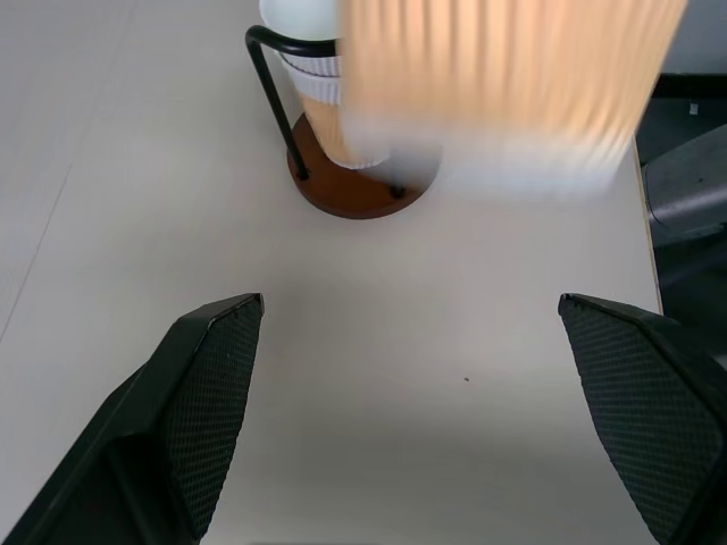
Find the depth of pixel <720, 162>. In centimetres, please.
40.5 centimeters.
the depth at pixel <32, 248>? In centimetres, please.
31.3 centimeters.
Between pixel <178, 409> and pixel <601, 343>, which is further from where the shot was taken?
Pixel <601, 343>.
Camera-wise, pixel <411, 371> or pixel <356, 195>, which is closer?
Pixel <411, 371>.
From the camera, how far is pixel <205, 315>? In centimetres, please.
8.0 centimeters.
